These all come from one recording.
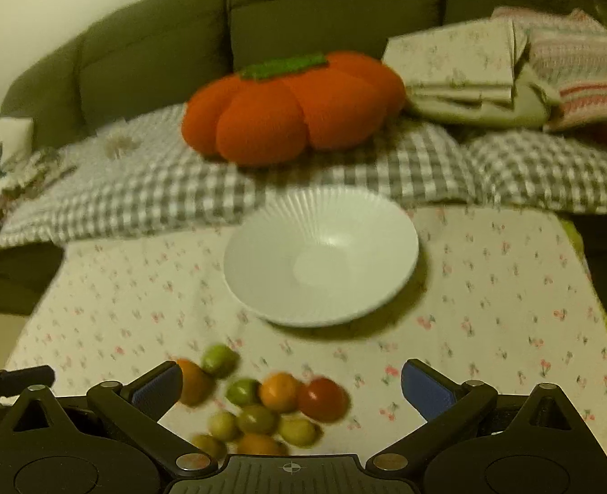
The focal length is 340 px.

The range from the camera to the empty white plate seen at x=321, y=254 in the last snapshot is 40 cm.
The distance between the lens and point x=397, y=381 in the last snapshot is 27 cm.
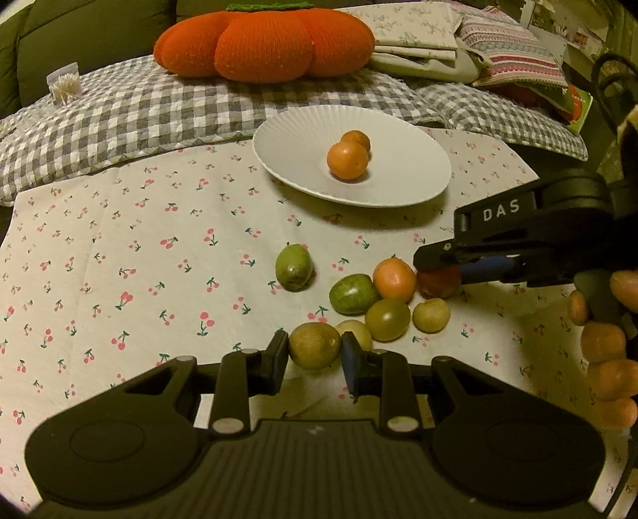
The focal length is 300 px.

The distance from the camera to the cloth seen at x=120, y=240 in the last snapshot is 24 cm.
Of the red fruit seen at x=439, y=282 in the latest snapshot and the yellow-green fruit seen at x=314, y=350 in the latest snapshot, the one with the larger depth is the red fruit.
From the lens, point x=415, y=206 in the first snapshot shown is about 41 cm away.
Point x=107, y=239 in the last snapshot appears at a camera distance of 24 cm.
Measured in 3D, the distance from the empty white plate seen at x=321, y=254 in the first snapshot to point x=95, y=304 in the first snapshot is 33 cm.
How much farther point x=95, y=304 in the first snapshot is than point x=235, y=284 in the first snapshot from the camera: 7 cm.
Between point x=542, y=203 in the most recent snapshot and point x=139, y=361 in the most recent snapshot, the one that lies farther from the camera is point x=139, y=361 in the most recent snapshot.
